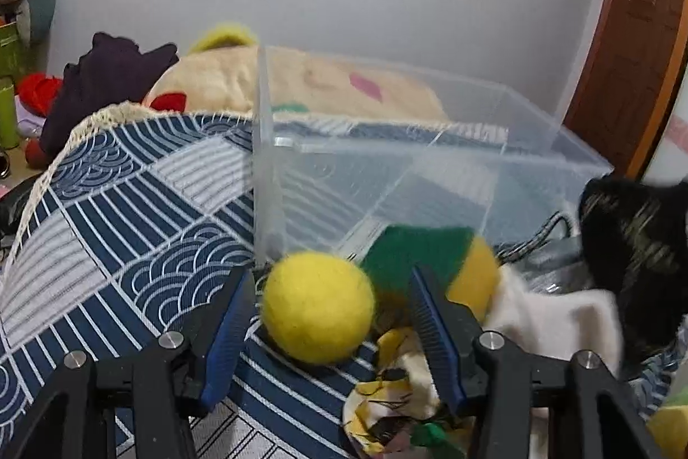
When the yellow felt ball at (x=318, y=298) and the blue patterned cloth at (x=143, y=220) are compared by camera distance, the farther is the blue patterned cloth.
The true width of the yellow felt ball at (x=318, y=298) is 4 centimetres.
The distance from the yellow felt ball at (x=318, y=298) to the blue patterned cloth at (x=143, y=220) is 13 centimetres.
